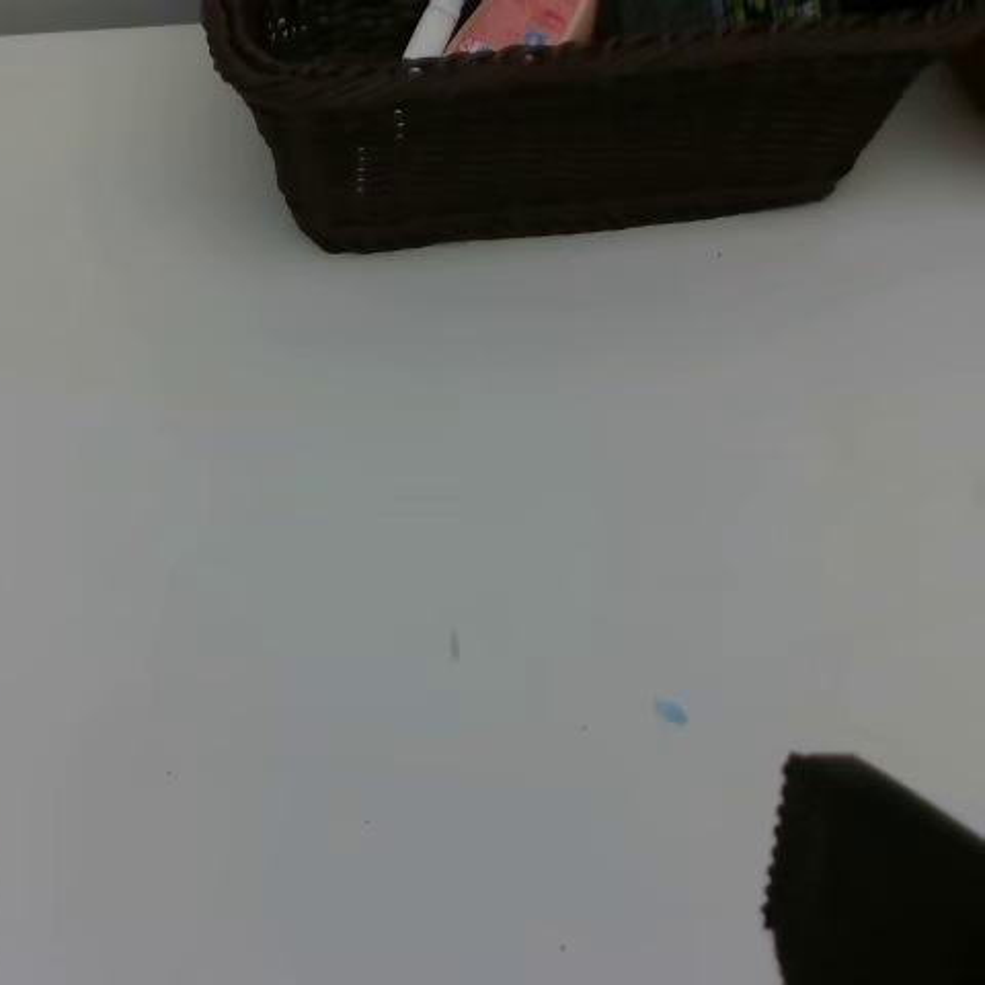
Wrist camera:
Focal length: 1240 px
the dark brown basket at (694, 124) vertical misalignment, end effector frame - up by 18 millimetres
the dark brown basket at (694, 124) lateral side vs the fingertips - right
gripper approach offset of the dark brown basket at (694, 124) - 410 millimetres
